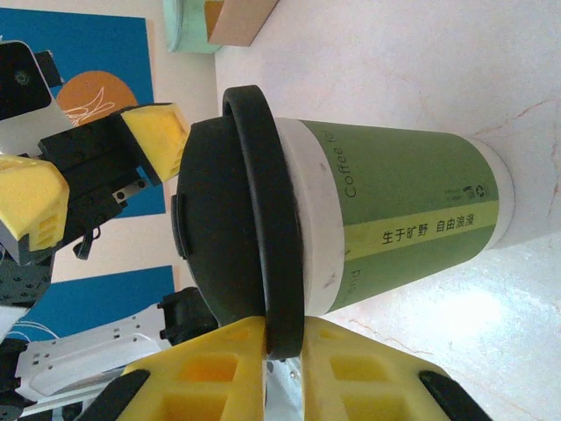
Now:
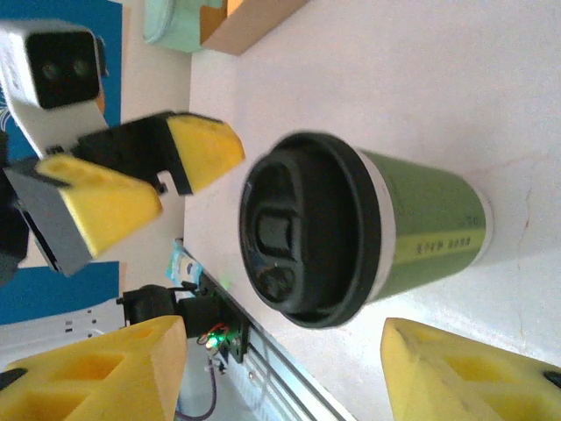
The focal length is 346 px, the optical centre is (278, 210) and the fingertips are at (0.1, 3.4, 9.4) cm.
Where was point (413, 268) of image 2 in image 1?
[384, 262]
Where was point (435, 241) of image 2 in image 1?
[413, 225]
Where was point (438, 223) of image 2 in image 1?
[416, 201]
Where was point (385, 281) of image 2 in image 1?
[340, 280]
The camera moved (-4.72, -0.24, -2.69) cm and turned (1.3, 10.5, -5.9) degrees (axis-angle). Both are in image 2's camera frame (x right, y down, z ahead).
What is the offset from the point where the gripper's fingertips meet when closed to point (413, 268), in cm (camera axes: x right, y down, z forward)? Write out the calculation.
Match in image 1: (384, 262)
Lens distortion: small
Without the rotation = (384, 262) rotated by (-1.3, -10.5, 5.9) degrees = (312, 275)
Shift in x = 312 − 413 = -101 px
Pixels from centre = 312 − 278 = 34 px
Depth = (focal length × move right − pixels from centre × move ahead) ÷ shift = (346 × (-4.72) − 34 × (-2.69)) ÷ (-101) = (-1633.12 − (-91.46)) ÷ (-101) = -1541.66 ÷ (-101) = 15.3 cm
Right of the camera = (x − centre x) × depth ÷ focal length = (413 − 278) × 15.3 ÷ 346 = 6.0 cm
Down from the camera = (y − centre y) × depth ÷ focal length = (268 − 210) × 15.3 ÷ 346 = 2.6 cm
From the fingertips = (right, down, depth) − fingertips = (6.0, 2.6, 15.3) − (0.1, 3.4, 9.4) = (5.9, -0.8, 5.9) cm
Would the fingertips close on that exact spot? no
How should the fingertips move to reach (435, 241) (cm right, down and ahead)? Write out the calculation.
Match in image 1: (413, 225)
Lens distortion: small
Without the rotation = (413, 225) rotated by (-1.3, -10.5, 5.9) degrees = (342, 242)
Shift in x = 342 − 435 = -93 px
Pixels from centre = 342 − 278 = 64 px
Depth = (focal length × move right − pixels from centre × move ahead) ÷ shift = (346 × (-4.72) − 64 × (-2.69)) ÷ (-93) = (-1633.12 − (-172.16)) ÷ (-93) = -1460.96 ÷ (-93) = 15.7 cm
Right of the camera = (x − centre x) × depth ÷ focal length = (435 − 278) × 15.7 ÷ 346 = 7.1 cm
Down from the camera = (y − centre y) × depth ÷ focal length = (241 − 210) × 15.7 ÷ 346 = 1.4 cm
From the fingertips = (right, down, depth) − fingertips = (7.1, 1.4, 15.7) − (0.1, 3.4, 9.4) = (7.0, -2.0, 6.3) cm
Would the fingertips close on that exact spot? no
